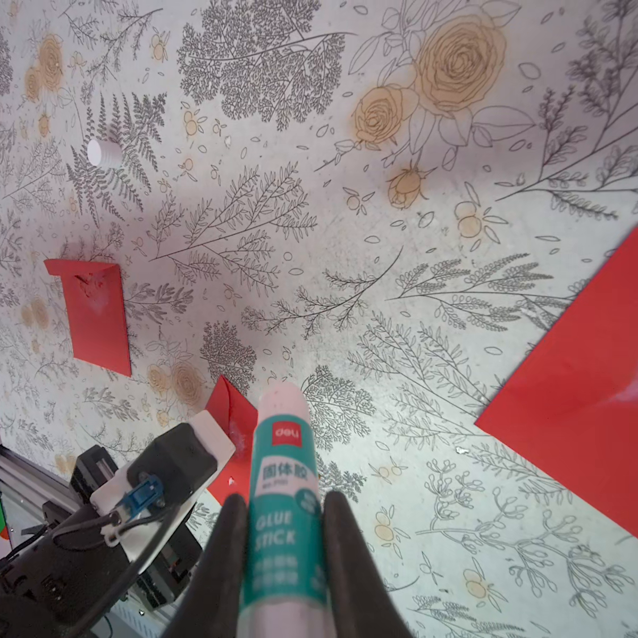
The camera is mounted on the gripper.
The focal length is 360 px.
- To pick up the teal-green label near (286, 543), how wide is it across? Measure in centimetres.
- 1.6 centimetres
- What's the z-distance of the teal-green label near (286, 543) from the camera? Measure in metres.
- 0.075 metres
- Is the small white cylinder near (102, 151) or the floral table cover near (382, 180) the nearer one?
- the floral table cover
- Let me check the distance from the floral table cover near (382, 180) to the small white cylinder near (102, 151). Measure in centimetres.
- 23.9 centimetres
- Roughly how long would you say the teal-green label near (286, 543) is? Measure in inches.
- 1.6 inches
